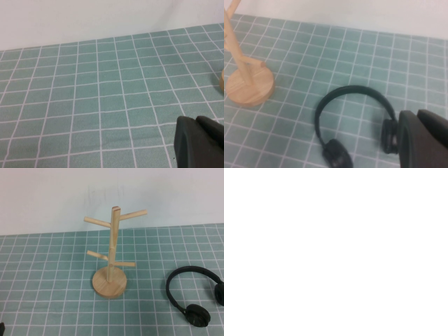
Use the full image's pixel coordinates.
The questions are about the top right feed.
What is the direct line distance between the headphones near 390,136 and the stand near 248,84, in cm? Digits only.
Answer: 35.4
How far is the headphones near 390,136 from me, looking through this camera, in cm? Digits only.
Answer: 41.4
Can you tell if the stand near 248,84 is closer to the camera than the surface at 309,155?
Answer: no
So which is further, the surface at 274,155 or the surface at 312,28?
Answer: surface at 312,28
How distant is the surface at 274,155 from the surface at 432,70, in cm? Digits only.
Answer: 45.5
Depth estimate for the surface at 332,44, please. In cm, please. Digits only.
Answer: 63.8
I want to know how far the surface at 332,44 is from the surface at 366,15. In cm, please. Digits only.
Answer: 12.7
